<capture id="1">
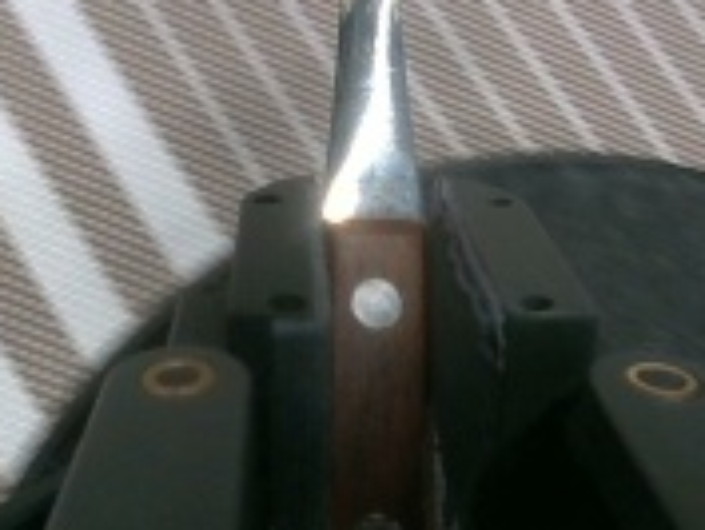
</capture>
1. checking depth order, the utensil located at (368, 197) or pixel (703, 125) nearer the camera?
the utensil located at (368, 197)
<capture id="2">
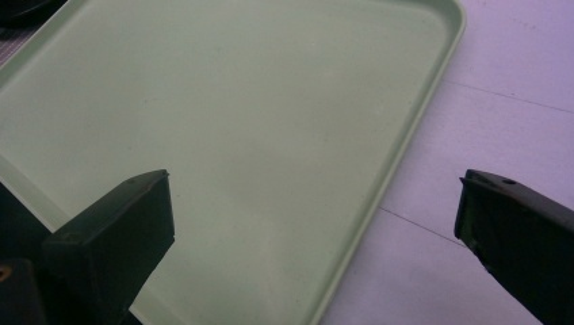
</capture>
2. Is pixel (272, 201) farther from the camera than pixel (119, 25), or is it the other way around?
pixel (119, 25)
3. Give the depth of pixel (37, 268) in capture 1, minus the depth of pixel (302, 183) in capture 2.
-26 mm
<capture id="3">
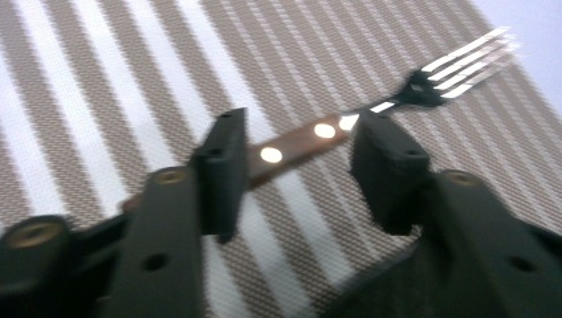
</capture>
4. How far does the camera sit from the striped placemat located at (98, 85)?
126 mm
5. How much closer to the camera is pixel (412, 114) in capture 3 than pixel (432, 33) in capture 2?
56 mm
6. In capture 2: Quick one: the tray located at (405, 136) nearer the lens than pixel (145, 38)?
yes
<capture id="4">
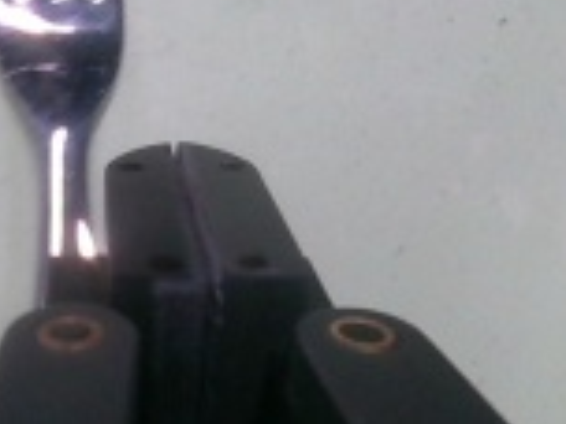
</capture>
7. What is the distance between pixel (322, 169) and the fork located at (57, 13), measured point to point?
54 mm
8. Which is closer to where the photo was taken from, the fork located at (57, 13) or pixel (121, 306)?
pixel (121, 306)
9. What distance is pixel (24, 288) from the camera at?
125 mm
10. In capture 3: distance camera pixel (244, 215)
120 mm
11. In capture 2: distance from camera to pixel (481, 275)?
144 mm
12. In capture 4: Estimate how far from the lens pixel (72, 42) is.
139 mm
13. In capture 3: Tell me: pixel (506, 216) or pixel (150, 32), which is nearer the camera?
pixel (506, 216)
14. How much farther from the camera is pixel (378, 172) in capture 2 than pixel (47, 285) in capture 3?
121 mm
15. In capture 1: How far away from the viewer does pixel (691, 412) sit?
76 mm
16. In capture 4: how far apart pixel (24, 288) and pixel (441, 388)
74 mm
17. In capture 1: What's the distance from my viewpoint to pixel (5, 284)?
153 mm
